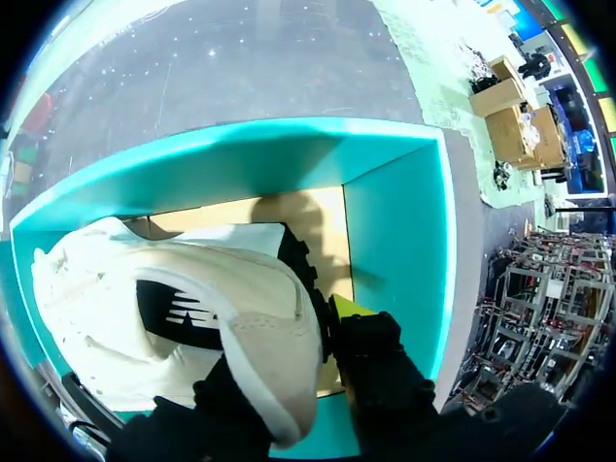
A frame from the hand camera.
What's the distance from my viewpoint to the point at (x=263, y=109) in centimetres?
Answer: 19.5 cm
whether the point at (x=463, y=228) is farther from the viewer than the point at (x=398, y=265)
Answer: yes
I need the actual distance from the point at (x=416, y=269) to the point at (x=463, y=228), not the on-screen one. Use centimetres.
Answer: 24.5 cm
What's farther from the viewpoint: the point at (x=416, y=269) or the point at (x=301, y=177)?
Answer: the point at (x=301, y=177)
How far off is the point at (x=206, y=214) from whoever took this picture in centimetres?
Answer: 18.4 cm
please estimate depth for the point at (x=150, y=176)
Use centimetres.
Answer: 7.0 cm
